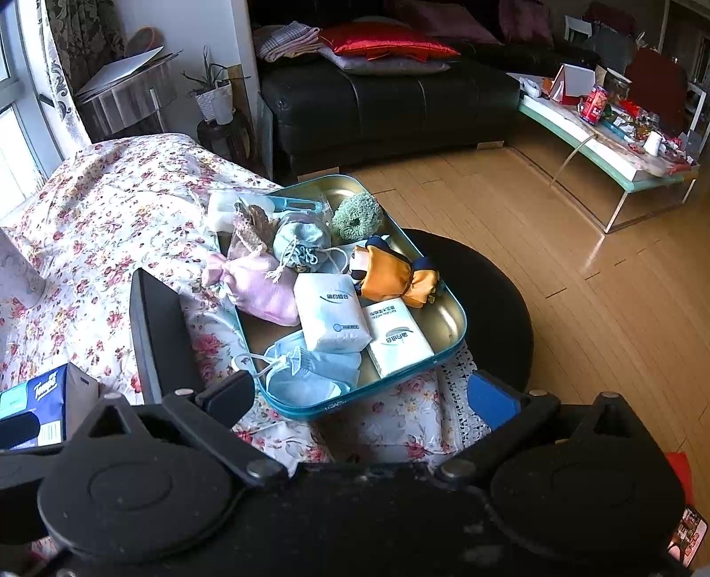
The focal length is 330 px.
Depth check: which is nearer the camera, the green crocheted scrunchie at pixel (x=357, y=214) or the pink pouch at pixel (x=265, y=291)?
The pink pouch
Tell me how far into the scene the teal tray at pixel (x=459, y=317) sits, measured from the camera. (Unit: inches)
About 12.4 inches
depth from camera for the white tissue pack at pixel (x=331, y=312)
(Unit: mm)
About 280 millimetres
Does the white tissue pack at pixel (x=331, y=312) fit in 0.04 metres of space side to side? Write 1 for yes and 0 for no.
0
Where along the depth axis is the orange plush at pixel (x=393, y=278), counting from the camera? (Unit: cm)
About 30.3 centimetres
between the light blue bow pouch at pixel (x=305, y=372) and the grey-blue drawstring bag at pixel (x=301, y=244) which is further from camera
The grey-blue drawstring bag
